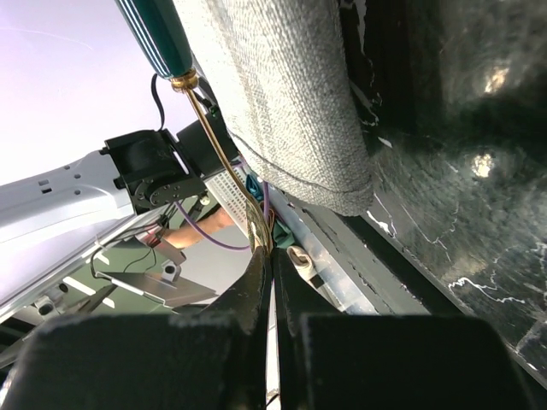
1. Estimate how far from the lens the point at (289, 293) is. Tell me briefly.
About 90 millimeters from the camera.
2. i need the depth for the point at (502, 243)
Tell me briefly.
Maybe 83 millimeters.
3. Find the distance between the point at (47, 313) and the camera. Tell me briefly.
Looks like 782 millimeters.
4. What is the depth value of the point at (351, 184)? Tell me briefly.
Around 97 millimeters.
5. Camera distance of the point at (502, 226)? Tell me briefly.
It's 79 millimeters away.
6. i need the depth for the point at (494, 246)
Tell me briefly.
Roughly 88 millimeters.
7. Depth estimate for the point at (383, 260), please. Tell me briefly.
The camera is 197 millimeters from the point at (383, 260).
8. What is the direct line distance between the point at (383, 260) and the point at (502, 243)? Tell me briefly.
Around 116 millimeters.
